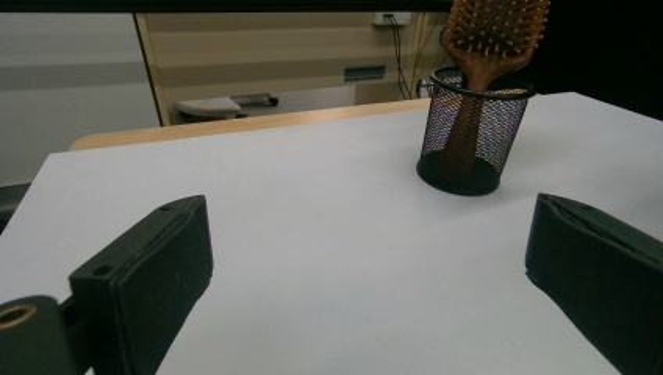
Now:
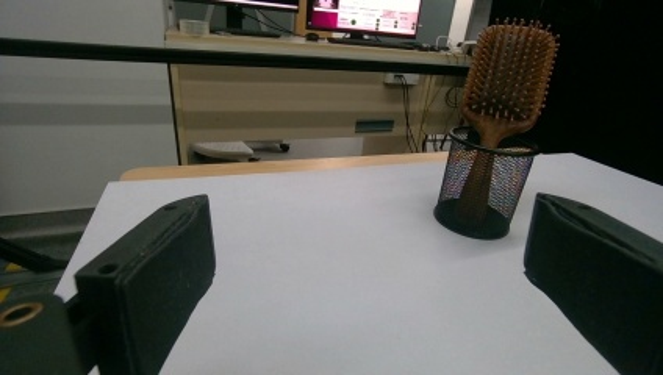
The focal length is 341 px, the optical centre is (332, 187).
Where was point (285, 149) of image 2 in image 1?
[274, 103]
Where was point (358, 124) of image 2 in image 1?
[348, 71]
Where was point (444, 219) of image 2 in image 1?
[428, 175]
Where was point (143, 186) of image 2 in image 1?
[91, 156]
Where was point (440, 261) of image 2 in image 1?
[420, 224]
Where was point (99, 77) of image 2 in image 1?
[58, 33]
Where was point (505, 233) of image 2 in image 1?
[495, 187]
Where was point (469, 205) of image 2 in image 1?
[455, 158]
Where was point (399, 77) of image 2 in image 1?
[389, 17]
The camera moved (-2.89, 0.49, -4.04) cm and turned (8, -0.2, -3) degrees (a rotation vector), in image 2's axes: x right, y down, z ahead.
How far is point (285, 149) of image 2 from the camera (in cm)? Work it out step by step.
Same point in image 1: (274, 103)
Lens distortion: small
Without the rotation = (274, 103) rotated by (-8, 0.2, 3) degrees = (280, 149)
Parallax in x = 280 - 285 = -5 px, too small to triangulate
Depth: about 227.6 cm
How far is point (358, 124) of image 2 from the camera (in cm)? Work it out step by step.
Same point in image 1: (348, 71)
Lens distortion: small
Without the rotation = (348, 71) rotated by (-8, 0.2, 3) degrees = (353, 123)
Parallax in x = 353 - 358 = -5 px, too small to triangulate
Depth: about 165.3 cm
